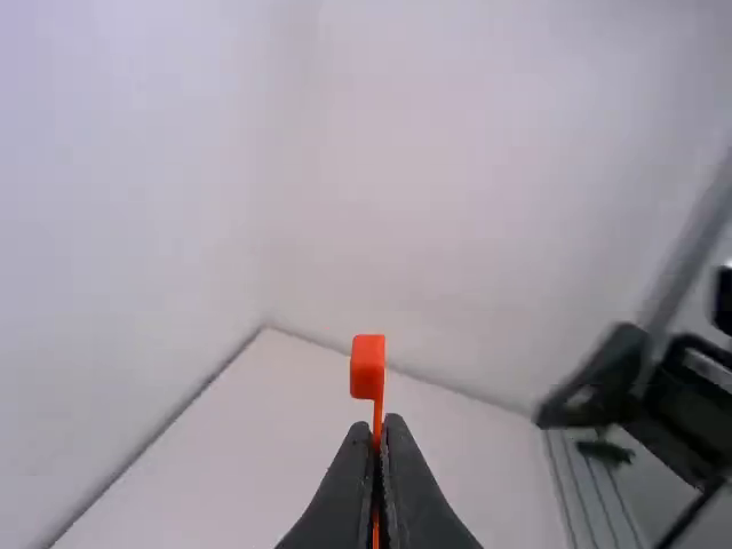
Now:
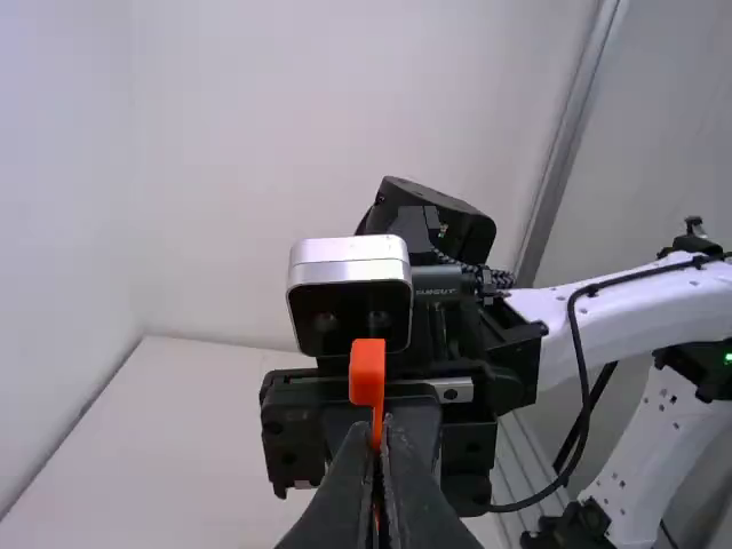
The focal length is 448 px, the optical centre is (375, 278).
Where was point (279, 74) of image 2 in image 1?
[428, 110]
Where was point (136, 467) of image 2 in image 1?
[244, 441]
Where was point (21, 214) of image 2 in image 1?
[203, 204]
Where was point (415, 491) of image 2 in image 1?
on the gripper
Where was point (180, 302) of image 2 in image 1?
[298, 303]
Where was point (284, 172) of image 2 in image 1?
[415, 198]
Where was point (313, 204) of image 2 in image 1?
[437, 232]
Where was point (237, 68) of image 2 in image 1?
[391, 100]
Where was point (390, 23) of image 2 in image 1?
[542, 72]
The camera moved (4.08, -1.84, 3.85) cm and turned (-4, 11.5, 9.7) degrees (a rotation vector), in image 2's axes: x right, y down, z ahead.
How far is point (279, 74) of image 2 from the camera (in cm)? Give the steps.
Match in image 1: (428, 110)
Lens distortion: small
With the camera's turn undone = (428, 110) rotated by (4, -11.5, -9.7) degrees = (306, 74)
Parallax in x = 306 - 279 = 27 px
Pixels from centre = 306 - 375 = -69 px
Depth = (focal length * move right - pixels from centre * move ahead) / parallax = (448 * 4.08 - (-69) * 3.85) / 27 = (1827.84 - (-265.65)) / 27 = 2093.49 / 27 = 77.5 cm
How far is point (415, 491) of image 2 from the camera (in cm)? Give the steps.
Match in image 1: it moves with the camera, so can't triangulate
Estimated depth ≈ 6.3 cm
